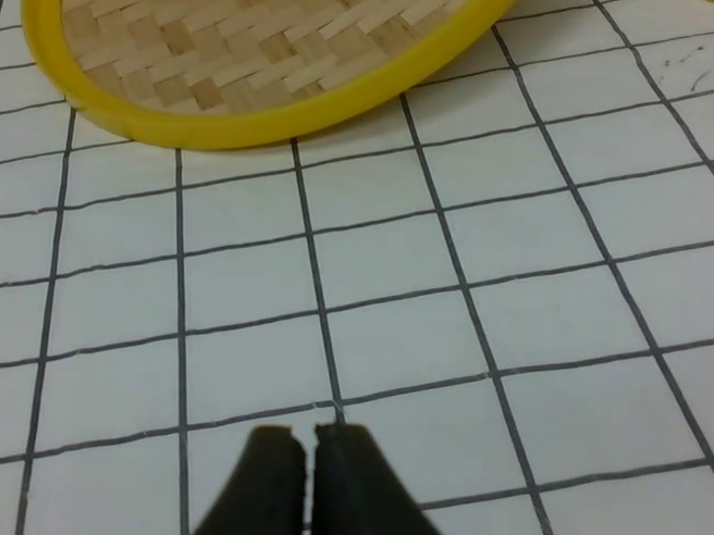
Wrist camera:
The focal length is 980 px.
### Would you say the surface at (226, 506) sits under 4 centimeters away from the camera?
No

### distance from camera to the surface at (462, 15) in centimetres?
Approximately 37.2 centimeters

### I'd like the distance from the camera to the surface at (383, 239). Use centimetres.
Approximately 34.2 centimeters

